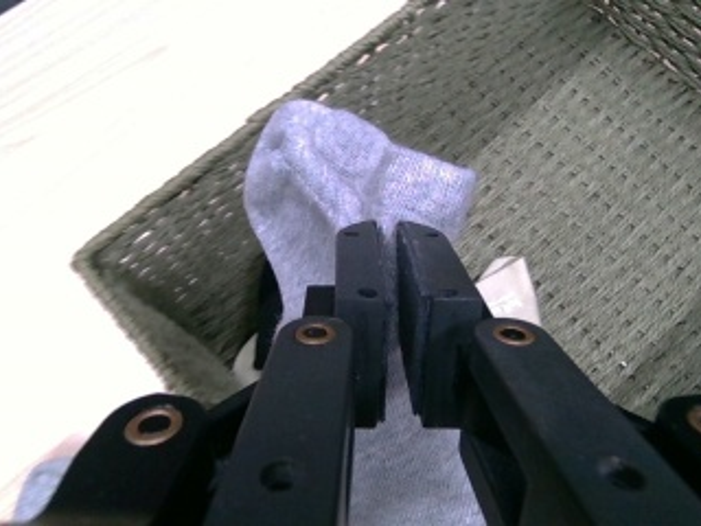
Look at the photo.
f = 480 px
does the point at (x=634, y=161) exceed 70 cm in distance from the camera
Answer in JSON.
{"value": false}
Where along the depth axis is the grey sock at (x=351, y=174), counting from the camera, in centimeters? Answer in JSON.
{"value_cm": 14.2}
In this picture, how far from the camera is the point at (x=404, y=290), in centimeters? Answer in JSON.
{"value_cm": 10.5}
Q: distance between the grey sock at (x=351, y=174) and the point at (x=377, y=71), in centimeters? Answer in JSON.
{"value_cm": 12.8}
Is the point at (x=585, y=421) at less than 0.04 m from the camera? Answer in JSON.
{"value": false}
